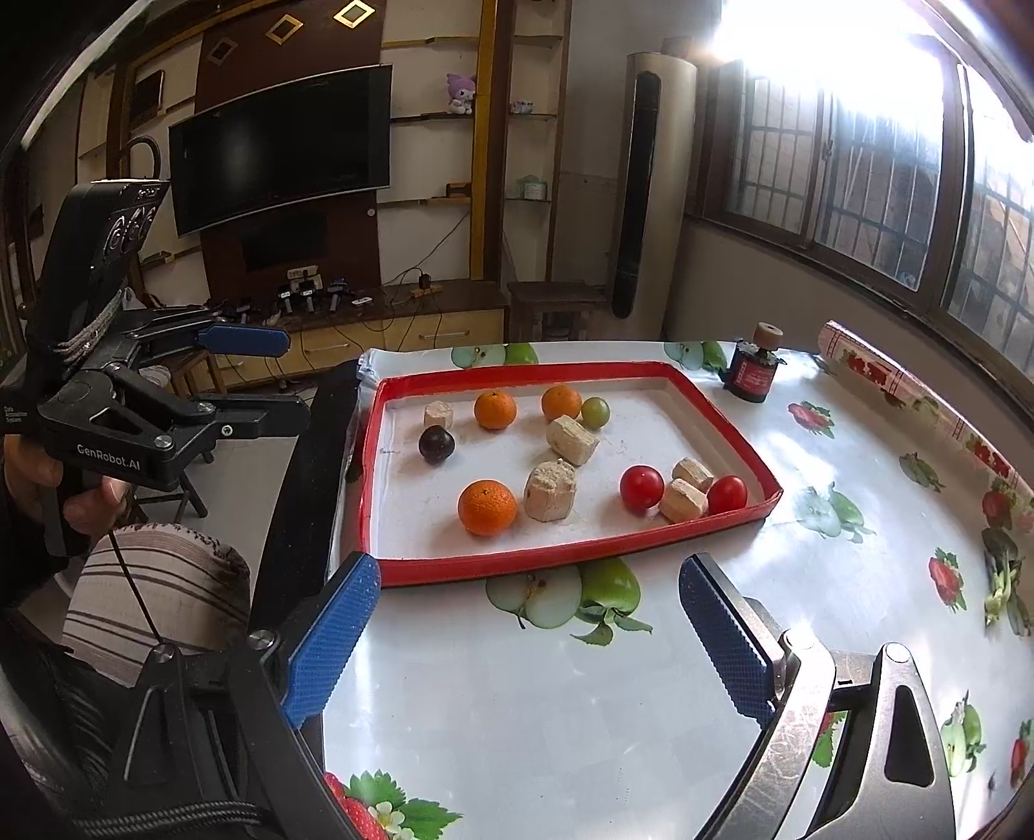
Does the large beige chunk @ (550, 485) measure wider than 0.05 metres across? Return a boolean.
false

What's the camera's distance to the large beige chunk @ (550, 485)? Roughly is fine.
Close to 26 centimetres.

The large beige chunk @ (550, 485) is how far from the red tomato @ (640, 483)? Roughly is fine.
The distance is about 6 centimetres.

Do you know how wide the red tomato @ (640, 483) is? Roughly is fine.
Close to 3 centimetres.

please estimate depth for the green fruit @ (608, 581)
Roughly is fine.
Close to 23 centimetres.

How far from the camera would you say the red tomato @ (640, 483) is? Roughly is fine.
27 centimetres, roughly.

